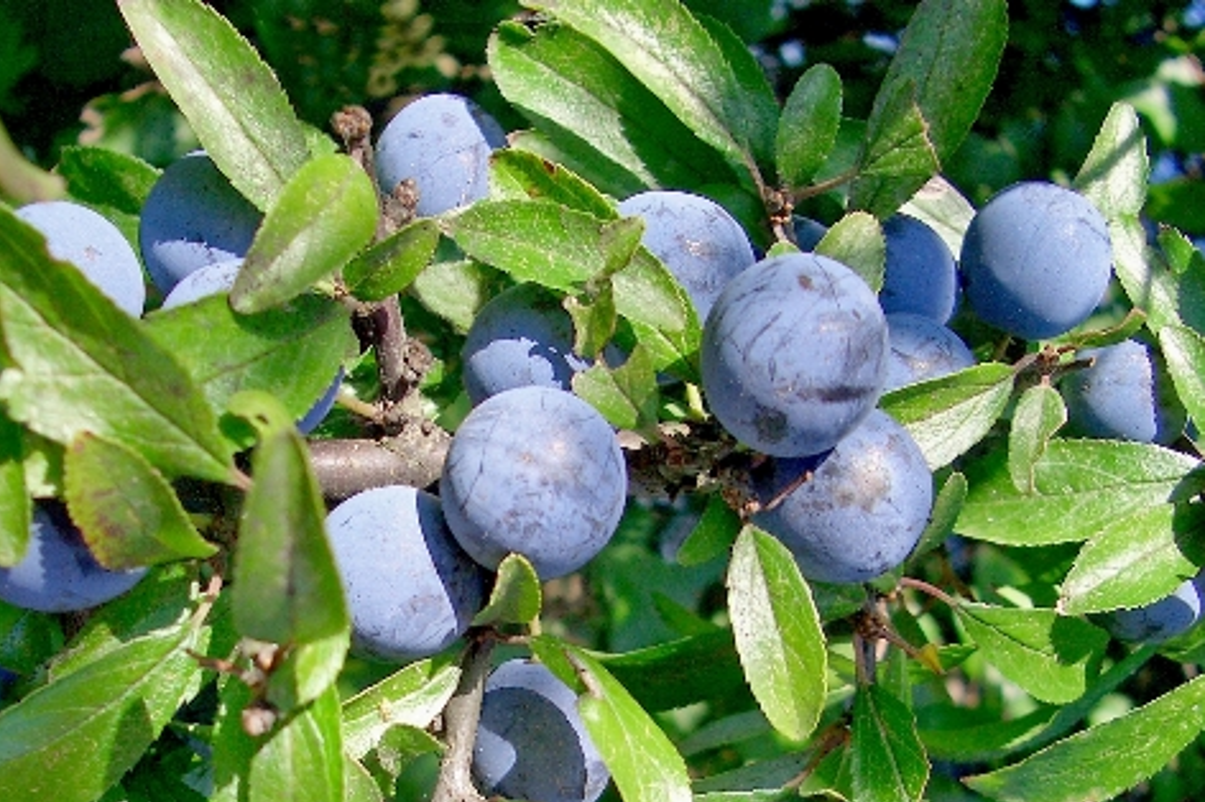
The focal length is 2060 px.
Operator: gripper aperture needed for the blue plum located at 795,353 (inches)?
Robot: 0.5 in.
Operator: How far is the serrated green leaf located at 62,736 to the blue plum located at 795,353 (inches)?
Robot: 2.2 in.
